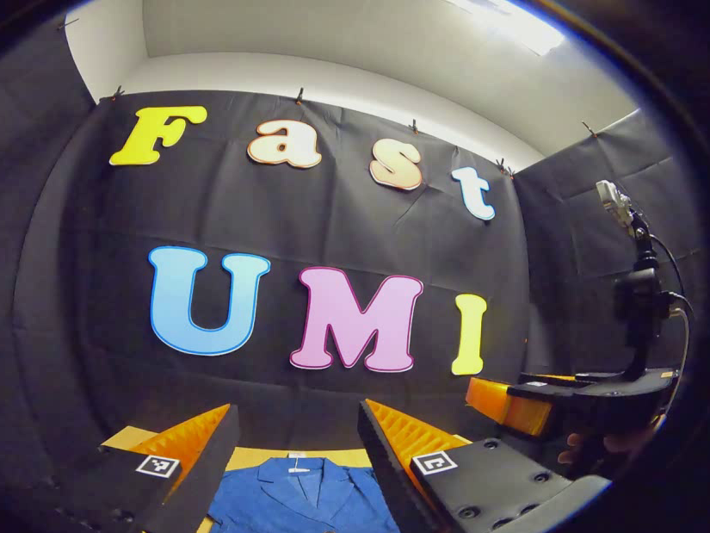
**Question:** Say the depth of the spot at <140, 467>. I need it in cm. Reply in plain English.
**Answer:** The distance from the camera to the spot at <140, 467> is 4.4 cm.

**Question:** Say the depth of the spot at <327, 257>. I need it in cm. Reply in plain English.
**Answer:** The distance from the camera to the spot at <327, 257> is 77.1 cm.

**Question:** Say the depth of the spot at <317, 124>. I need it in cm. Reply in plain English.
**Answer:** The distance from the camera to the spot at <317, 124> is 90.5 cm.

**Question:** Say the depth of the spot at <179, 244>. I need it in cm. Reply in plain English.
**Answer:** The distance from the camera to the spot at <179, 244> is 63.4 cm.

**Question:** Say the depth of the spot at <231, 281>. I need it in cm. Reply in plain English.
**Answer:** The distance from the camera to the spot at <231, 281> is 66.8 cm.

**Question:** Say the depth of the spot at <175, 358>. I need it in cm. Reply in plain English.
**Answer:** The distance from the camera to the spot at <175, 358> is 58.3 cm.

